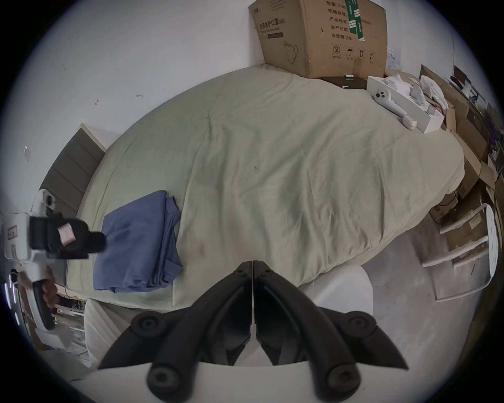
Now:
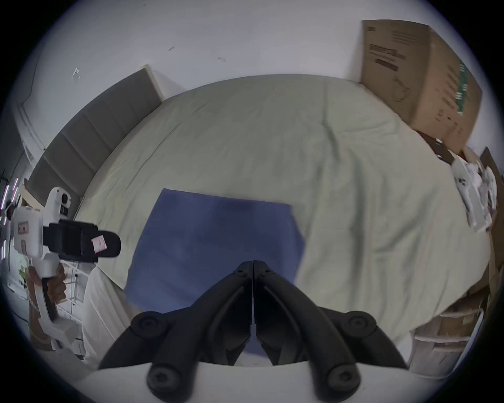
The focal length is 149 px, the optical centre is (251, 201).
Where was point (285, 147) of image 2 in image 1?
[175, 151]
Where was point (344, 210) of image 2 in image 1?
[211, 175]
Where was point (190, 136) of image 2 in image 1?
[122, 173]
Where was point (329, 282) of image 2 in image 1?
[201, 233]
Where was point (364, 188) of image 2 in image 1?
[232, 150]
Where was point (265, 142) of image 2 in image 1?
[164, 154]
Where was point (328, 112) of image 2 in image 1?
[216, 105]
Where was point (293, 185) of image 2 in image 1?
[176, 176]
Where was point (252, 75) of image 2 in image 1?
[169, 98]
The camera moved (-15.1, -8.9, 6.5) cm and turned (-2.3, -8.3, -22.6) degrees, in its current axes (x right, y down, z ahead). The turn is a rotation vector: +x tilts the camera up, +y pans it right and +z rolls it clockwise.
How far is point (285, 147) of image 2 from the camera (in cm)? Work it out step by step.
Match in image 1: (175, 151)
Lens distortion: too large to triangulate
Depth ~ 29.2 cm
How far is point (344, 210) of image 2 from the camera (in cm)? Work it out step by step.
Match in image 1: (211, 175)
Lens distortion: too large to triangulate
Depth ~ 19.8 cm
